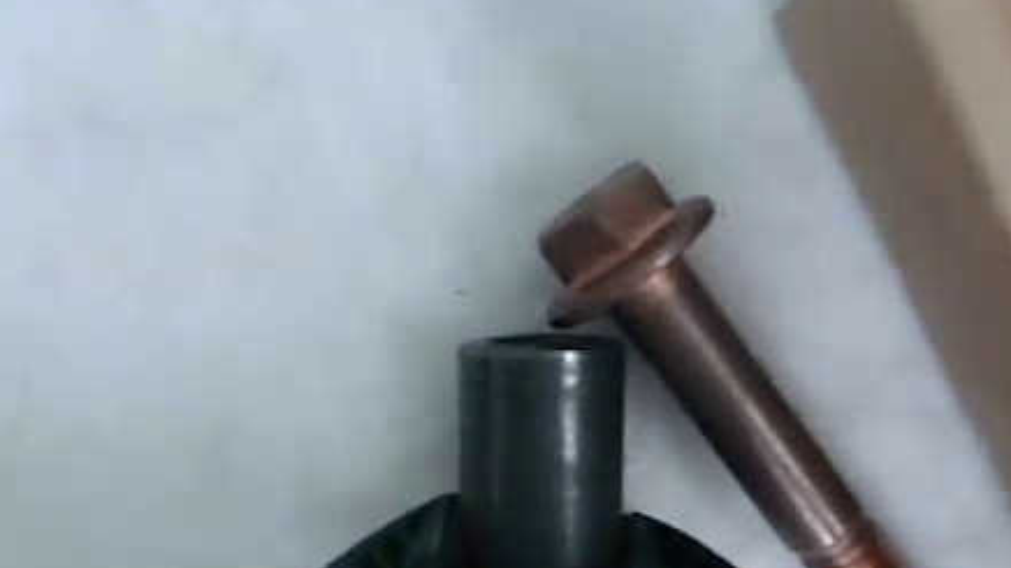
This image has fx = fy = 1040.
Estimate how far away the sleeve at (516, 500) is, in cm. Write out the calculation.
Actual size ≈ 1.7 cm
Edge pixels: (460, 500), (622, 500)
Size in pixels = 622 - 460 = 162 px
Distance from the camera = focal length × actual size / size in pixels = 1040 × 1.7 / 162 = 10.9 cm
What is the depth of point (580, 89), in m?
0.111
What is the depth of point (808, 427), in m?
0.117
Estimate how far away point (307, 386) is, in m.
0.115
